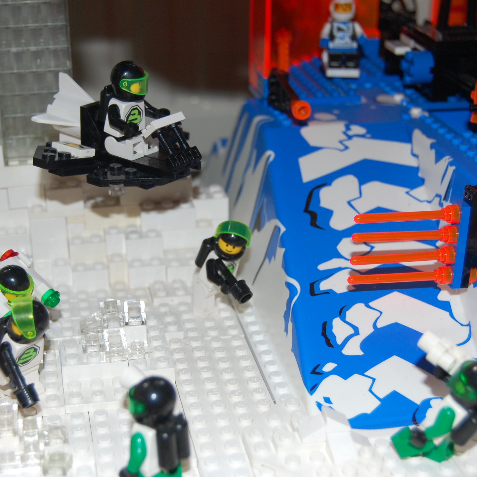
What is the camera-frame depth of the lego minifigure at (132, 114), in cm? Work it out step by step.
Edges: (132, 61), (132, 159)
Actual span parallel to the image plane ≈ 3.9 cm
Apparent span = 159 - 61 = 98 px
Focal length ≈ 1070 px
Distance = focal length * actual span / apparent span = 1070 * 3.9 / 98 = 42.6 cm
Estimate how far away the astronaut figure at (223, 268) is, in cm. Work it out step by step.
Edges: (245, 224), (195, 314)
Actual span parallel to the image plane ≈ 4.1 cm
Apparent span = sqrt((245 - 195)^2 + (314 - 224)^2) = 103 px
Distance = focal length * actual span / apparent span = 1070 * 4.1 / 103 = 42.6 cm
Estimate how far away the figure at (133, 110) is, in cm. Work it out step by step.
Edges: (131, 61), (131, 160)
Actual span parallel to the image plane ≈ 3.9 cm
Apparent span = 160 - 61 = 99 px
Distance = focal length * actual span / apparent span = 1070 * 3.9 / 99 = 42.2 cm
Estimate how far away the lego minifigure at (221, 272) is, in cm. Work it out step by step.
Edges: (245, 224), (195, 314)
Actual span parallel to the image plane ≈ 4.1 cm
Apparent span = sqrt((245 - 195)^2 + (314 - 224)^2) = 103 px
Distance = focal length * actual span / apparent span = 1070 * 4.1 / 103 = 42.6 cm
